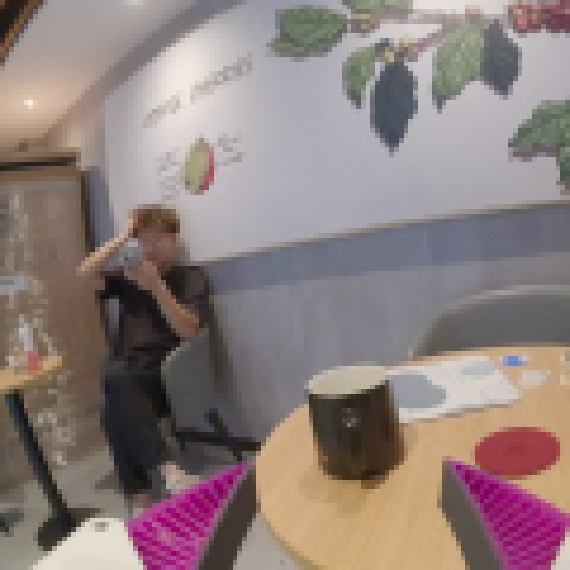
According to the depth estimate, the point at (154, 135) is 2.06 meters from the camera.
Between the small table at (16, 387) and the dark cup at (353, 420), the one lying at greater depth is the small table.
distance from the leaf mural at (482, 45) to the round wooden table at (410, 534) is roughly 1.45 meters
